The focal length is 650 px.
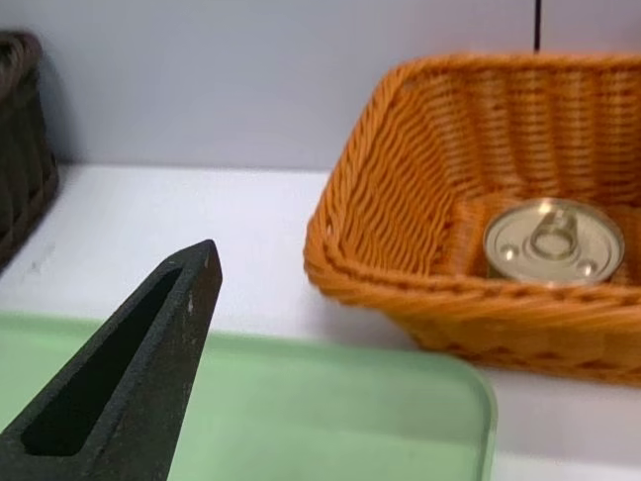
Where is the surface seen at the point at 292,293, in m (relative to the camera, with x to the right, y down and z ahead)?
(-0.015, 0.031, 0.377)

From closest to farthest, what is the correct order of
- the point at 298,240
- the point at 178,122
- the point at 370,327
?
the point at 370,327, the point at 298,240, the point at 178,122

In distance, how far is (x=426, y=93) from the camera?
373 millimetres

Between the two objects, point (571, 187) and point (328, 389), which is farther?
point (571, 187)

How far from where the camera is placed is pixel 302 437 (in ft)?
0.970

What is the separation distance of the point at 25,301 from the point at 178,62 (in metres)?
0.179

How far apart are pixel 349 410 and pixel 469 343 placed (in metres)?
0.065

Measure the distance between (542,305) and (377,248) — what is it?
0.326 feet

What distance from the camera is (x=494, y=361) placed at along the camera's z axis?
297mm

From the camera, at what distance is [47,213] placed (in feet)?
1.634

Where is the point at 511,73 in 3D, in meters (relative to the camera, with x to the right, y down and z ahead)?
(0.108, -0.094, 0.360)

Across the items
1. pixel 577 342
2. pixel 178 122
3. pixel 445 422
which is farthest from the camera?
pixel 178 122

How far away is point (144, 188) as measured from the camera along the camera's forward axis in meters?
0.500

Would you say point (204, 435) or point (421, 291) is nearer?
point (421, 291)

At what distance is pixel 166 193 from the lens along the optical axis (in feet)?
1.601

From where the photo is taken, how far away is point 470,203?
392 mm

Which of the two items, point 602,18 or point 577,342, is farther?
point 602,18

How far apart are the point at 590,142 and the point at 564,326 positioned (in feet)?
0.579

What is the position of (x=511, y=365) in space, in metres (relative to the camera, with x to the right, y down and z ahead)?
(0.092, 0.060, 0.296)

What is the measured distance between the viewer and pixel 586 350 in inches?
10.40

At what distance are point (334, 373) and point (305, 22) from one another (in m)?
0.211

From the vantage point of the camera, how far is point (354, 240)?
283 mm

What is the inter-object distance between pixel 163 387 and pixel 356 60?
0.334 m
